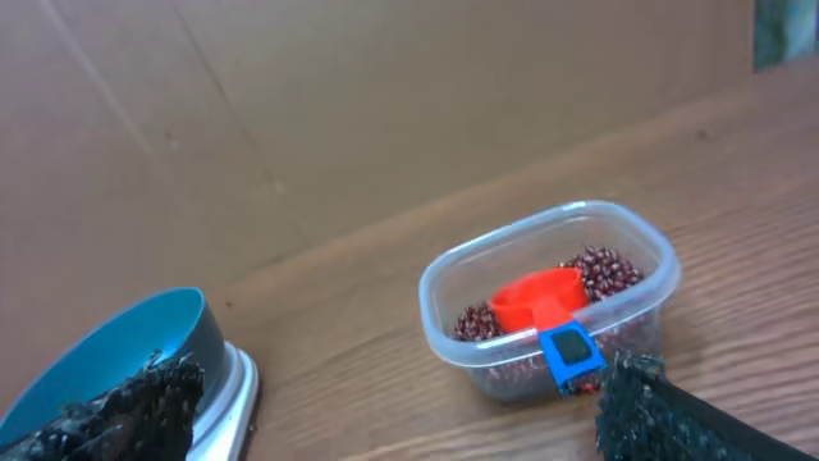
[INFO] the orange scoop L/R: Right.
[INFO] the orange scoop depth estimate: 9.8 inches.
